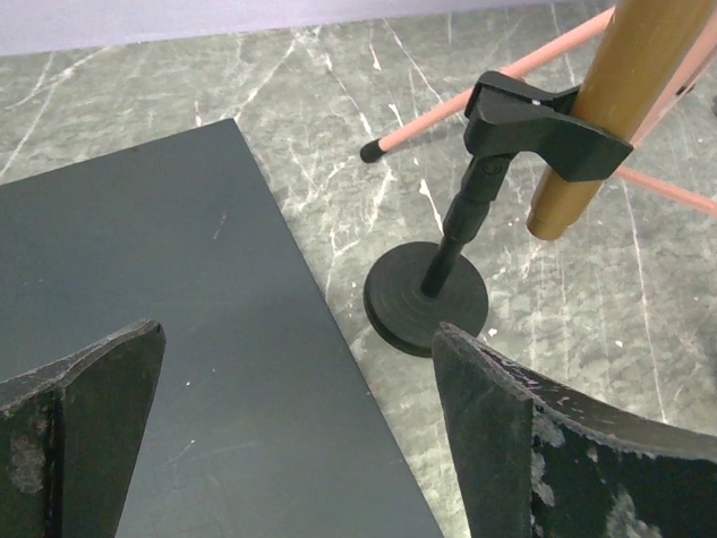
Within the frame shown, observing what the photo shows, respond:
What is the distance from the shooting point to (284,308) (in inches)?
15.02

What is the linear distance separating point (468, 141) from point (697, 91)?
0.534 meters

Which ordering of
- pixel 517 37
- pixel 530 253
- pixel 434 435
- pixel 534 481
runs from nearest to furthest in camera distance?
pixel 534 481 < pixel 434 435 < pixel 530 253 < pixel 517 37

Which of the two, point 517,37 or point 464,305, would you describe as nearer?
point 464,305

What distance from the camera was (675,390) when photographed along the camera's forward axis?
43.1cm

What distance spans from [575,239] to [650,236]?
7.8 centimetres

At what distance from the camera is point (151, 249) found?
0.394 m

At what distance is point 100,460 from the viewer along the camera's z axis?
102 millimetres

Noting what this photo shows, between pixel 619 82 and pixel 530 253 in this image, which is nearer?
pixel 619 82

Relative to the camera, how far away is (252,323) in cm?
37.2

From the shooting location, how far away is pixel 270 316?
0.377m

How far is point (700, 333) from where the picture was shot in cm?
46.1

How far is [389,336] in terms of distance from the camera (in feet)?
1.370

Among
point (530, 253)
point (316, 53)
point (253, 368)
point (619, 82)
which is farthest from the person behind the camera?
point (316, 53)

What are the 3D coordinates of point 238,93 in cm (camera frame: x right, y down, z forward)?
(-14.0, -20.3, 55.6)

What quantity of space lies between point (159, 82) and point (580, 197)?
0.480 m

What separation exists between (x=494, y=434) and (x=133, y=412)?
0.087 m

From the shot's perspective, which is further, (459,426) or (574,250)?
(574,250)

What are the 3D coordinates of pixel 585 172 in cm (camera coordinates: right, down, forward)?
(11.8, -5.0, 26.6)

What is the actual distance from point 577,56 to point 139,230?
1.887ft

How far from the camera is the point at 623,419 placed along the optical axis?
0.082 m

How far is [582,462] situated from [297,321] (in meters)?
0.319

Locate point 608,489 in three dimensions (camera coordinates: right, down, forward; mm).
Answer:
(31, 28, 63)
